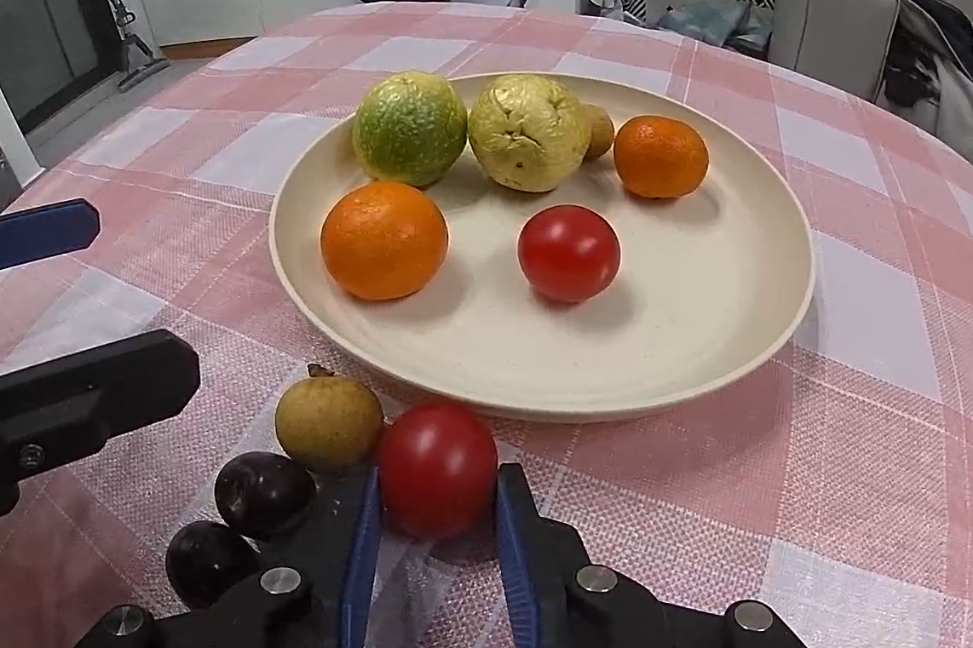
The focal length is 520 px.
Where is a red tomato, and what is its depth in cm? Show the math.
Location: (568, 243)
Endpoints: (547, 208), (591, 296)
Size in the image = sqrt((591 - 547)^2 + (296 - 208)^2) = 98 px
True size: about 3.0 cm
Distance = focal length * true size / size in the image = 520 * 3.0 / 98 = 15.9 cm
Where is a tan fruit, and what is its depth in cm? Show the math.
Location: (326, 417)
Endpoints: (311, 470), (344, 376)
Size in the image = sqrt((344 - 311)^2 + (470 - 376)^2) = 100 px
True size: about 2.5 cm
Distance = focal length * true size / size in the image = 520 * 2.5 / 100 = 13.0 cm
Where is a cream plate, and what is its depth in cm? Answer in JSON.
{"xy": [710, 290], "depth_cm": 16.3}
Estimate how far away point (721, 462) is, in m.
0.128
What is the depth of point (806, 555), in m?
0.106
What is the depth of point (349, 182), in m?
0.214
